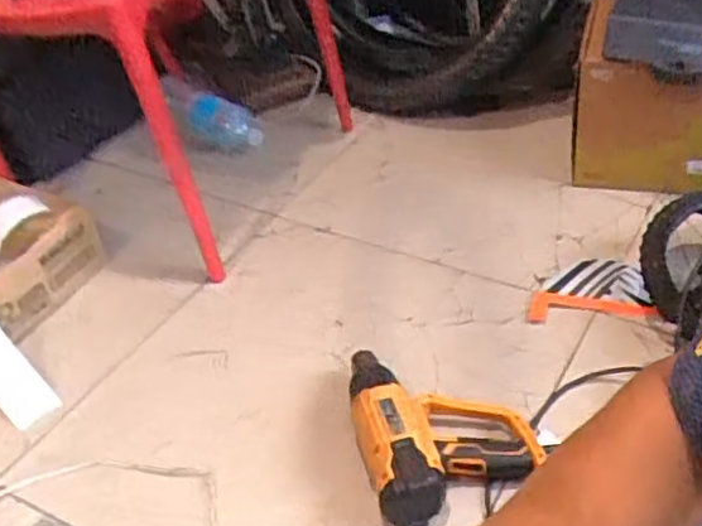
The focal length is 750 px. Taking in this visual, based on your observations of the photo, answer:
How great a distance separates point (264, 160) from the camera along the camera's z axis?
4.698ft

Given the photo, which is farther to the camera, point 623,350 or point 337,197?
point 337,197

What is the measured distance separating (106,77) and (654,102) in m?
0.832

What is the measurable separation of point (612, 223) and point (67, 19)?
84.3 cm

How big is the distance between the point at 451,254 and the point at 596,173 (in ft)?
1.000

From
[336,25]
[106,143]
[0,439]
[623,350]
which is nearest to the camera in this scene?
[623,350]

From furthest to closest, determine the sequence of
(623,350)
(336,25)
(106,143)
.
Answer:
(336,25)
(106,143)
(623,350)

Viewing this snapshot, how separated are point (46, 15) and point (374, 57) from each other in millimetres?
683

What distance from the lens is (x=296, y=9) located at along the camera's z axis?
1614 mm

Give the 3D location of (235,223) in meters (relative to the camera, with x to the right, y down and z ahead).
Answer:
(-0.188, -0.064, 1.307)

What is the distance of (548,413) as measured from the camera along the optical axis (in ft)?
3.050

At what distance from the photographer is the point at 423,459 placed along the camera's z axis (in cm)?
83.9

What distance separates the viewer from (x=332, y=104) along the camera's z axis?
154.9 centimetres

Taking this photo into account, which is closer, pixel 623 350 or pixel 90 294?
pixel 623 350

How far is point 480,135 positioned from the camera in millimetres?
1486

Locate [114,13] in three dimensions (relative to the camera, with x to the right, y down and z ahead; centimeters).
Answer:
(-29.8, -32.0, 105.0)

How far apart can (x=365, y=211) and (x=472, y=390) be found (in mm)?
419

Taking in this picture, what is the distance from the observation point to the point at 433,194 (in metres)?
1.251

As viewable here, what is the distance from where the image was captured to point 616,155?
4.049ft

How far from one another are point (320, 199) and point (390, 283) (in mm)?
249

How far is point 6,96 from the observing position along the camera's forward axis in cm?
133.4

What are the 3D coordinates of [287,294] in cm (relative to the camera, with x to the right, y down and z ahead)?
(-9.3, 4.9, 116.3)
